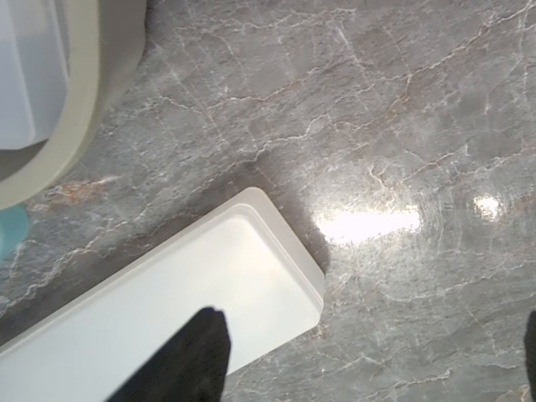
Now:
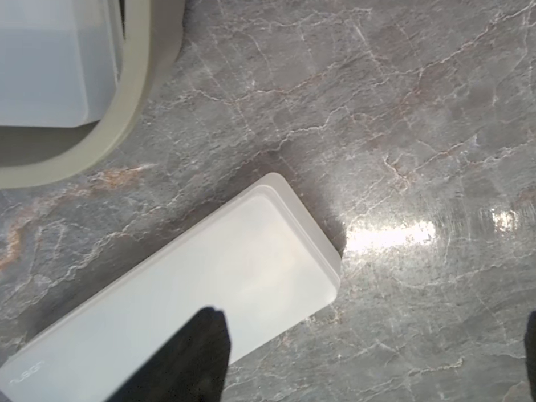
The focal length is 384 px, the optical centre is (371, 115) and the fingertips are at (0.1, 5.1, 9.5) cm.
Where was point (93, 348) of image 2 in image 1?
[56, 372]
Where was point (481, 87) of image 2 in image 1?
[473, 94]
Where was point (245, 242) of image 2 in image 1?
[220, 262]
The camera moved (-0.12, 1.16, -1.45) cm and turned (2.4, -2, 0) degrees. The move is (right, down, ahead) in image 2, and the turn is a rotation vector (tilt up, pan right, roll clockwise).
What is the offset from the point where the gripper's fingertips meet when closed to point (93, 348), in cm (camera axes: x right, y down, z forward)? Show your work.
Same point in image 1: (56, 372)
Lens distortion: small
Corrected for the turn = (56, 372) rotated by (-2.4, 2, 0) degrees = (69, 388)
Shift in y = 388 - 348 = 40 px
Pixels from centre = 388 - 115 = 273 px
Depth = (focal length · move down - pixels from centre · move ahead) / shift = (384 · 1.16 - 273 · (-1.45)) / 40 = (445.44 - (-395.85)) / 40 = 841.29 / 40 = 21.0 cm
Right of the camera ≈ -15.2 cm
Down from the camera ≈ 11.9 cm
From the fingertips = (right, down, depth) - fingertips = (-15.2, 11.9, 21.0) - (0.1, 5.1, 9.5) = (-15.3, 6.8, 11.5) cm
If I closed now, would that point be between the fingertips? no
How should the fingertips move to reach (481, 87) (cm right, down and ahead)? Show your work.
Same point in image 1: (473, 94)
Lens distortion: small
Corrected for the turn = (473, 94) rotated by (-2.4, 2, 0) degrees = (487, 110)
Shift in y = 110 - 87 = 23 px
Pixels from centre = 110 - 115 = -5 px
Depth = (focal length · move down - pixels from centre · move ahead) / shift = (384 · 1.16 - (-5) · (-1.45)) / 23 = (445.44 - 7.25) / 23 = 438.19 / 23 = 19.1 cm
Right of the camera = (x - centre x) · depth / focal length = (481 - 371) · 19.1 / 384 = 5.5 cm
Down from the camera = (y - centre y) · depth / focal length = (87 - 115) · 19.1 / 384 = -1.4 cm
From the fingertips = (right, down, depth) - fingertips = (5.5, -1.4, 19.1) - (0.1, 5.1, 9.5) = (5.4, -6.5, 9.6) cm
If I closed now, would that point be between the fingertips? no
